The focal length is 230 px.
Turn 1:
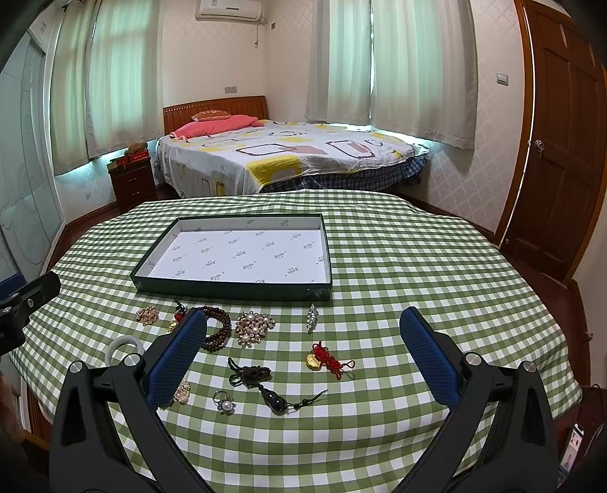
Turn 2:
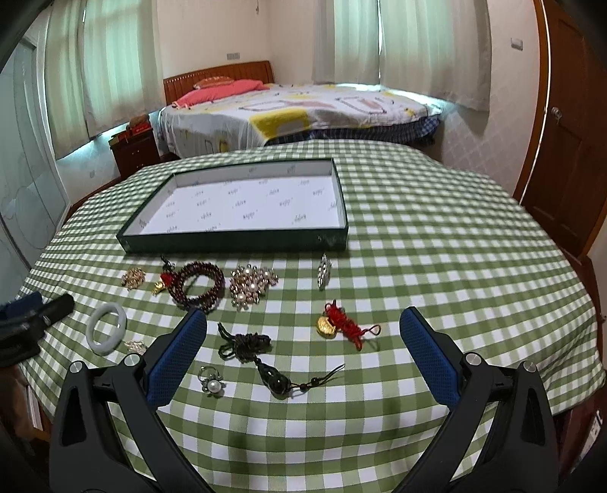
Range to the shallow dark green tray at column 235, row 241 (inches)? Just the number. 10.5
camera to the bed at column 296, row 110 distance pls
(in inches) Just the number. 27.7
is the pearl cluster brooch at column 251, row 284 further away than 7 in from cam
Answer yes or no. Yes.
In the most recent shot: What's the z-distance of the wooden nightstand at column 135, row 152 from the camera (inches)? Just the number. 64.3
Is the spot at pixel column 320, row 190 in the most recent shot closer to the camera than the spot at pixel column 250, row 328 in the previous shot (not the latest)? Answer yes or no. No.
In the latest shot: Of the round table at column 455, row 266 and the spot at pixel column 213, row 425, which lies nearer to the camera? spot at pixel column 213, row 425
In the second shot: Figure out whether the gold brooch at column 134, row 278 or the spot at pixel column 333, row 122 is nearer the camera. gold brooch at column 134, row 278
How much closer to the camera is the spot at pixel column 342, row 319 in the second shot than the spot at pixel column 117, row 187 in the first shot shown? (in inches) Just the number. 57.2
